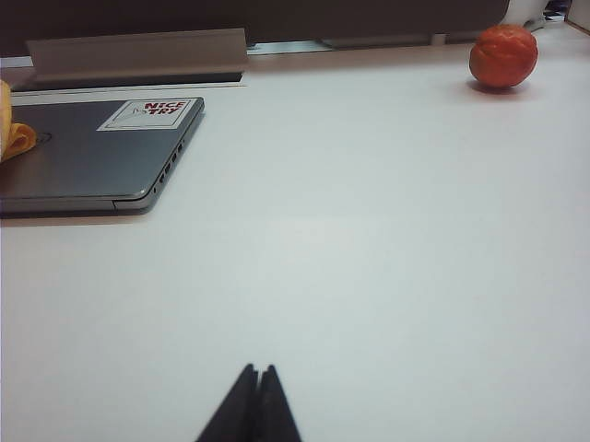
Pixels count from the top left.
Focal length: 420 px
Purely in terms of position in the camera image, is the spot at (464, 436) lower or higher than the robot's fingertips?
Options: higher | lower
lower
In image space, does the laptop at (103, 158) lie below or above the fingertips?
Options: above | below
above
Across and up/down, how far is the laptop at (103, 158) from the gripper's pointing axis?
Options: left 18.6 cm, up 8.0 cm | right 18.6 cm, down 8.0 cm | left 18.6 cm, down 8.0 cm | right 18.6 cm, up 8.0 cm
left 18.6 cm, down 8.0 cm
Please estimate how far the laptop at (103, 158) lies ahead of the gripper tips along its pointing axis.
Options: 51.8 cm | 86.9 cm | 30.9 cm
30.9 cm
